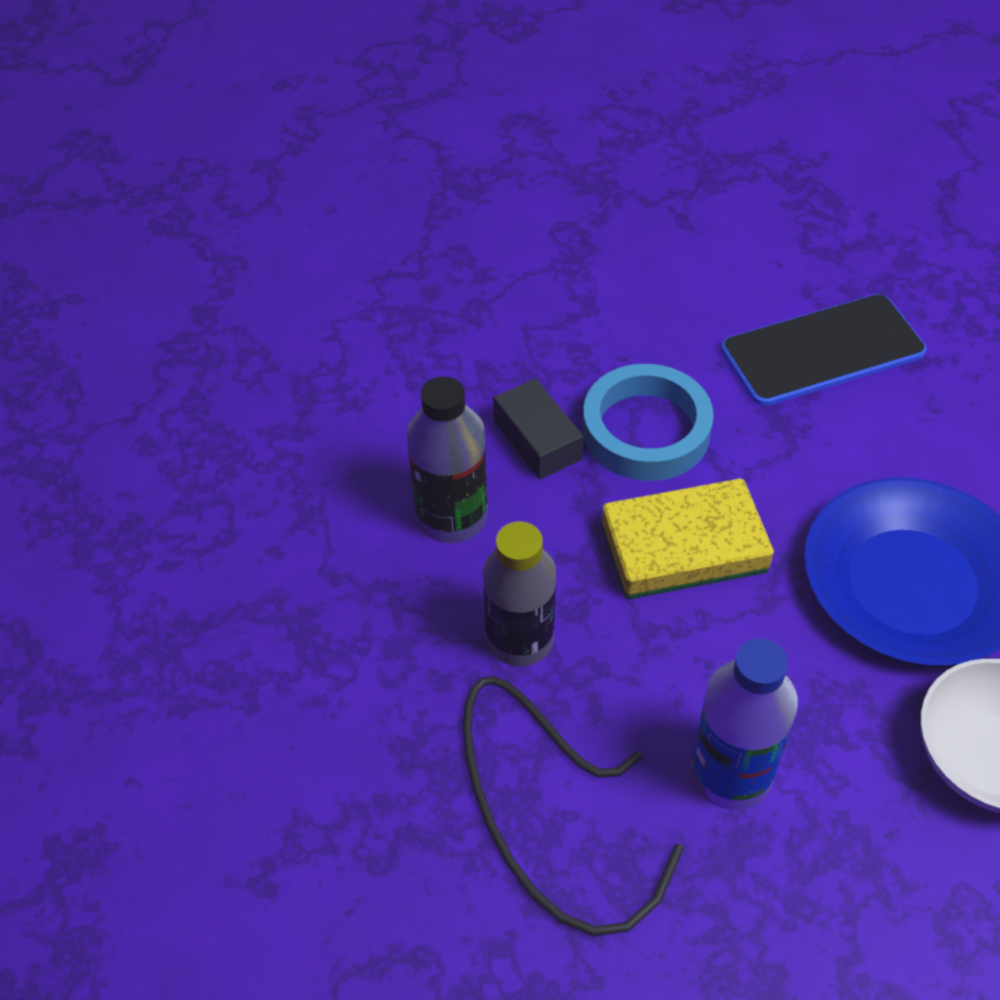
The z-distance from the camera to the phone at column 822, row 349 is 1114 millimetres.
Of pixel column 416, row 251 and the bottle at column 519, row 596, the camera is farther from pixel column 416, row 251.
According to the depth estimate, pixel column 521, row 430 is 1037 millimetres from the camera.
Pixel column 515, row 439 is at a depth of 1054 millimetres.
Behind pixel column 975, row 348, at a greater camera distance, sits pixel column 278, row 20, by 300 millimetres.
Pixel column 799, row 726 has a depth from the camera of 914 millimetres.
